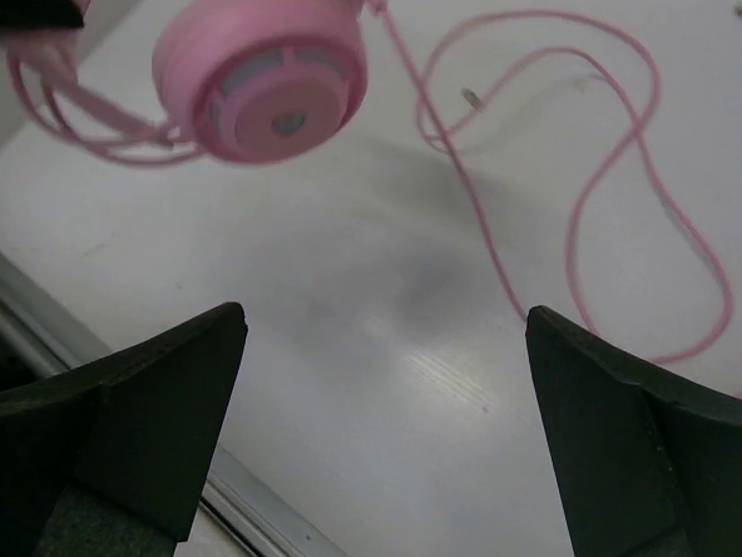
Q1. After a 0.2 m push forward along its pointing axis, is the end effector still shy of the headphones at (258, 67)? (yes/no)
A1. No

Q2. left or right of the gripper, the headphones at (258, 67)?
A2. left

